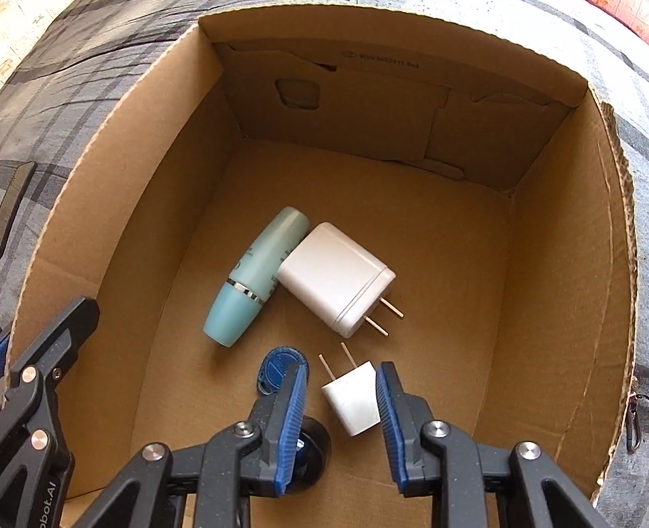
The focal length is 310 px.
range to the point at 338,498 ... 14.0 centimetres.
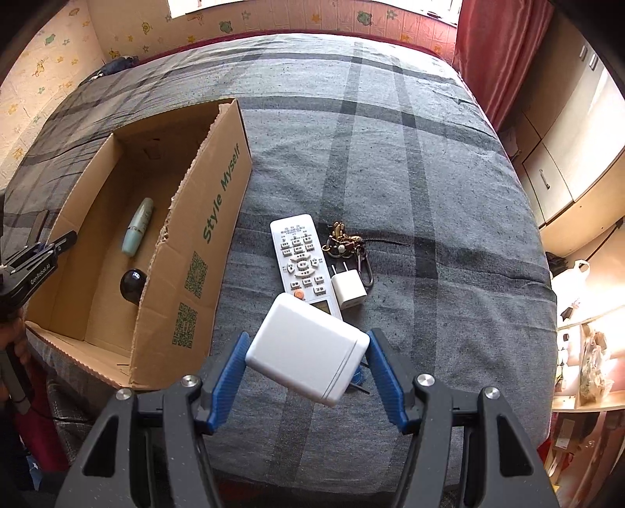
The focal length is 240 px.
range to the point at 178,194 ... 15.1 centimetres.
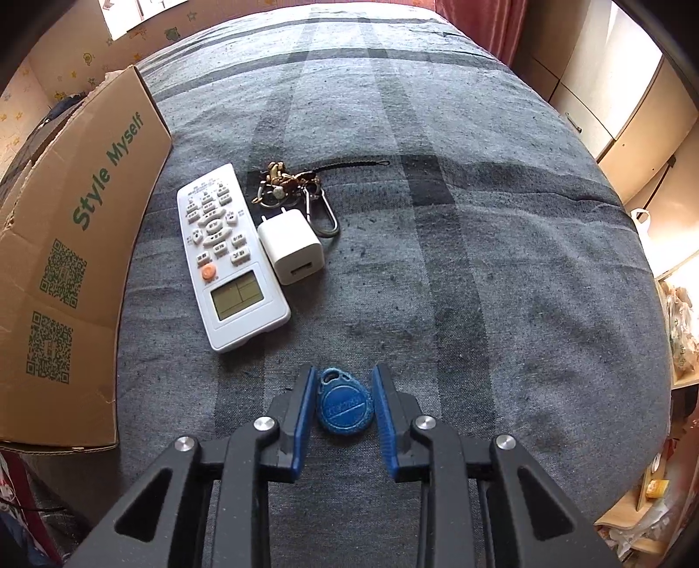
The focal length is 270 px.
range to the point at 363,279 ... 14.4 centimetres.
